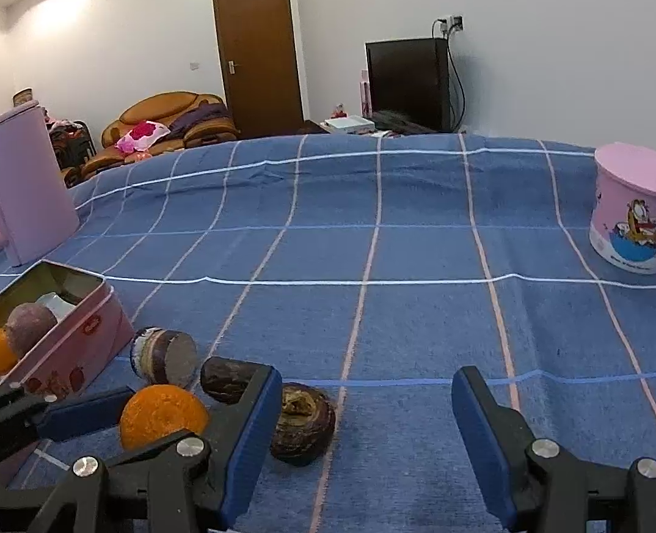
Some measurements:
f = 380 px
Of the point at [309, 167] and the pink lidded cartoon mug at [638, 209], the more distant from the viewpoint is the point at [309, 167].
Of the wrinkled brown fruit at [302, 423] and the tin at [72, 338], the more distant from the viewpoint is the tin.
Of the point at [355, 357] and the point at [312, 89], the more distant from the viewpoint is the point at [312, 89].
Of the point at [524, 175] and the point at [317, 147], the more distant from the viewpoint is the point at [317, 147].
